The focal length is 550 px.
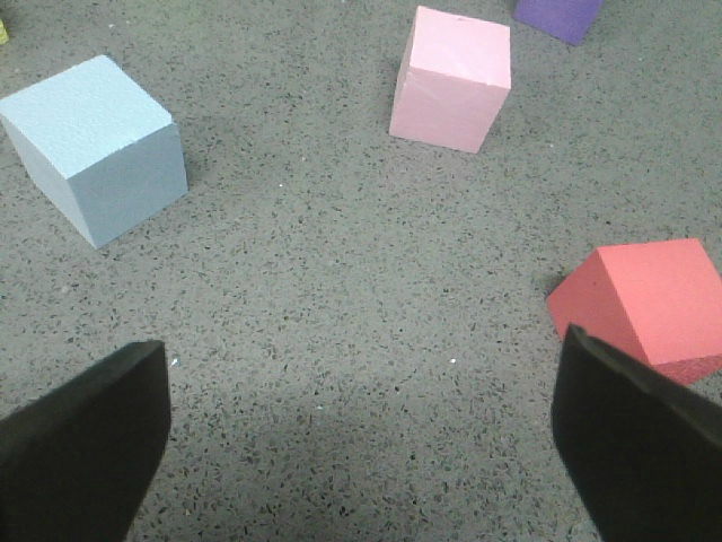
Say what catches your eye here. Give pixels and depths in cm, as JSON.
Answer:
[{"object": "red cube", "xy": [649, 298], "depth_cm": 26.5}]

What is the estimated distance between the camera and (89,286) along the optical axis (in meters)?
0.287

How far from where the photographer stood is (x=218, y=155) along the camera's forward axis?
1.130 feet

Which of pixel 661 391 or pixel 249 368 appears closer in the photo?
pixel 661 391

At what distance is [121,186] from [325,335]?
12.8cm

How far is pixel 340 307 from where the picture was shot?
30.2 cm

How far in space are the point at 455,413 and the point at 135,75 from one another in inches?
11.52

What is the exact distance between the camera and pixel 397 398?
11.07 inches

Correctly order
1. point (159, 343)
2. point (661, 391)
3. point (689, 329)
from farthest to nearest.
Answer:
point (689, 329), point (159, 343), point (661, 391)

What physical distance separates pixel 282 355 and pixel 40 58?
25.8 centimetres

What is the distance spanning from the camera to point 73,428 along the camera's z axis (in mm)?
72

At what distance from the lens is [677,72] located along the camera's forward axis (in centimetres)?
46.5

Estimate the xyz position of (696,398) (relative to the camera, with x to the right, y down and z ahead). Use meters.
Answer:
(0.045, 0.020, 0.074)

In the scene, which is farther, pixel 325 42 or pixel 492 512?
pixel 325 42

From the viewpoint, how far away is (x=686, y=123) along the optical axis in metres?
0.432

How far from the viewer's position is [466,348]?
0.302 meters

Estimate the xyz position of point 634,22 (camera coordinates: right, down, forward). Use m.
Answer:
(0.242, -0.199, 0.496)

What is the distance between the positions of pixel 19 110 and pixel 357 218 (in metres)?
0.181
